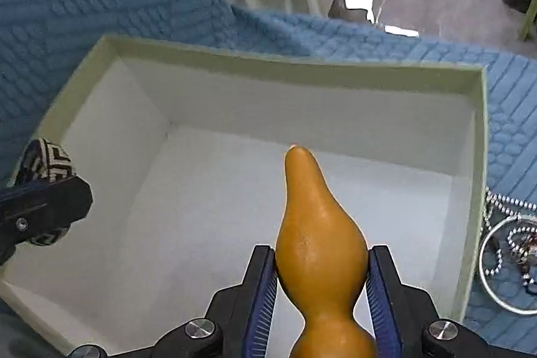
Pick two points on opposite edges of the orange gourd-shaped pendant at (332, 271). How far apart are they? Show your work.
Physical size ≈ 2.6 cm
Edges: (279, 277), (366, 268)
Size in the image = √((366 − 279)² + (277 − 268)²) = 87 px
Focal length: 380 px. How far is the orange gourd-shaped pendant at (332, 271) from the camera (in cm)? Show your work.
Distance from the camera = focal length × physical size ÷ size in the image = 380 × 2.6 ÷ 87 = 11.4 cm
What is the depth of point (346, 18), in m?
0.96
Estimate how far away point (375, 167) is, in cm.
26.0
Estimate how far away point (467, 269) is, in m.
0.12
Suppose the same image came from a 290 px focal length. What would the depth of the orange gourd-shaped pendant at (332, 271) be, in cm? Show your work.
Distance from the camera = focal length × physical size ÷ size in the image = 290 × 2.6 ÷ 87 = 8.7 cm
